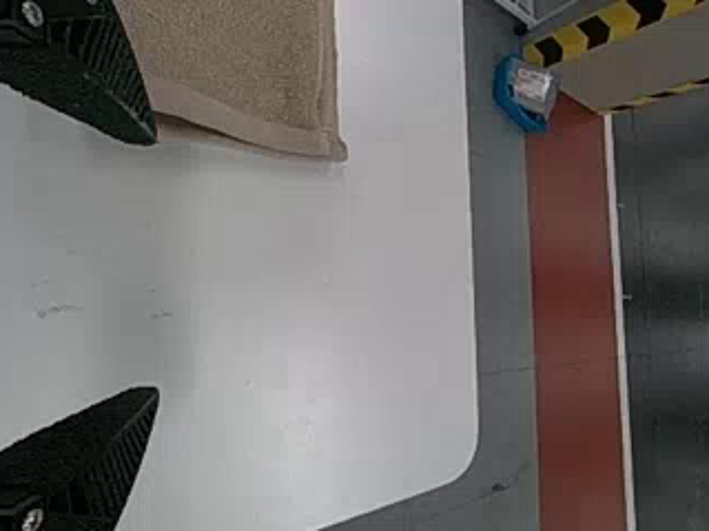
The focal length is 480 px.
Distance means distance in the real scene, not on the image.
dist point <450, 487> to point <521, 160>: 1.34 meters
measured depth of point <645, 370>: 2.78 meters
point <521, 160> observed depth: 2.06 meters
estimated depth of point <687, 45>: 1.97 meters
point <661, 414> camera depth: 2.87 meters
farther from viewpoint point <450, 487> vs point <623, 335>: point <623, 335>
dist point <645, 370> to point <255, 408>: 3.08 meters
